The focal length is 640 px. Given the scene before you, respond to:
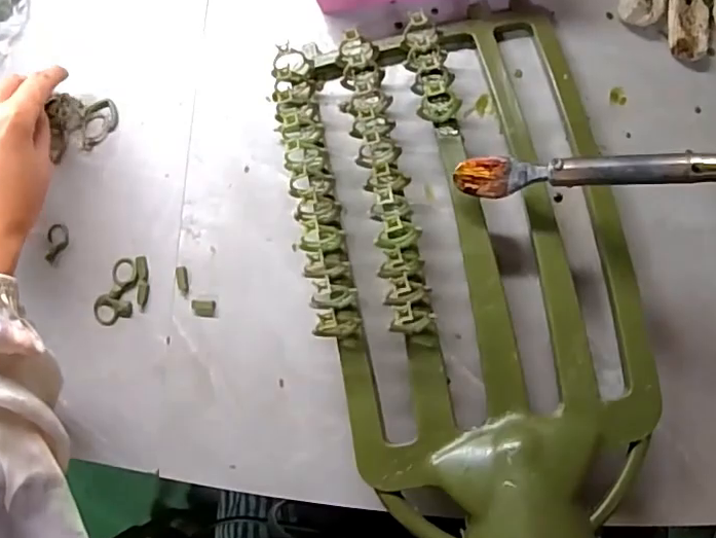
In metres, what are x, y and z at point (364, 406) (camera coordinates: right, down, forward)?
(0.005, 0.077, 0.354)

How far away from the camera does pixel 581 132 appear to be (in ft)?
1.231

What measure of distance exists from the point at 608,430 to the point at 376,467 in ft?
0.440

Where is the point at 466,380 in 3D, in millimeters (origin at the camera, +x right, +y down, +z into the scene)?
(68, 68, 382)

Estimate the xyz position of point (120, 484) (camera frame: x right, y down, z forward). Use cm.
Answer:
(-48.3, 45.2, 119.6)

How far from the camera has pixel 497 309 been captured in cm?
35.5

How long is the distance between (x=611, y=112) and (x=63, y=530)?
1.417 ft

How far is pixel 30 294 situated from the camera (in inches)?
16.89

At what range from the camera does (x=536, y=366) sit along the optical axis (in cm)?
37.1

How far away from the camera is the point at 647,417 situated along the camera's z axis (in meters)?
0.331

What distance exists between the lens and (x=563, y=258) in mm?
357

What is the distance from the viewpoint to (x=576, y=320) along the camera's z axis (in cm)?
34.6

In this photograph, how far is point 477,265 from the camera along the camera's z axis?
361mm

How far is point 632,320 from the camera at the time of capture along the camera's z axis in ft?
1.120
